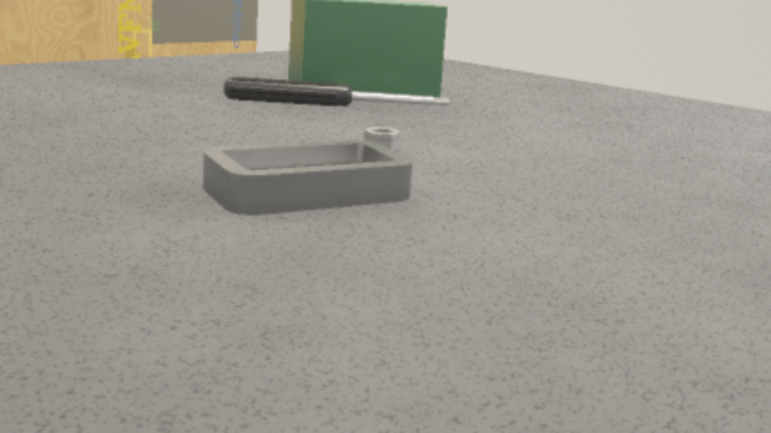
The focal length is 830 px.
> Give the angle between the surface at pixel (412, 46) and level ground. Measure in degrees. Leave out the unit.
90
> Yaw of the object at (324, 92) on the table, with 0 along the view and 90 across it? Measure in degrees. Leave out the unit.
88
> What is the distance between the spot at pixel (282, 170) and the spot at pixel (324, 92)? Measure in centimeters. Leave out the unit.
21
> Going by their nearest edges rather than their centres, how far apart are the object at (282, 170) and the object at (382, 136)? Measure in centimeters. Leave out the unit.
5
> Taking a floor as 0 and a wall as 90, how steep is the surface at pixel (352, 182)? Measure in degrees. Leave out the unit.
90
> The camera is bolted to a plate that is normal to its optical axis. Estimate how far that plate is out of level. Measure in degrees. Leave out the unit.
72
